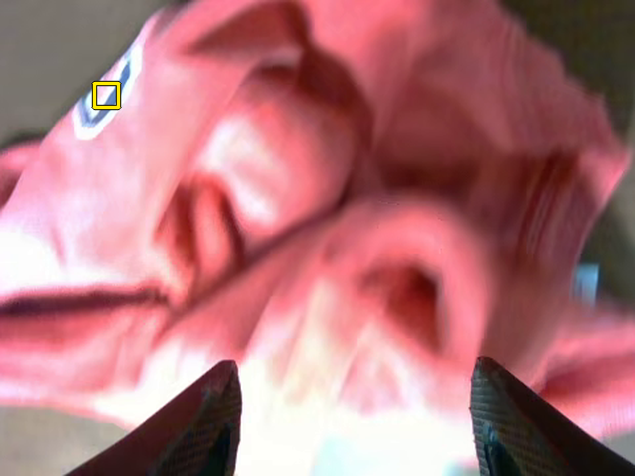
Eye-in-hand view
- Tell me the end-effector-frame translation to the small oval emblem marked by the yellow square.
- Left: 9.5 centimetres, up: 5.2 centimetres, forward: 9.8 centimetres
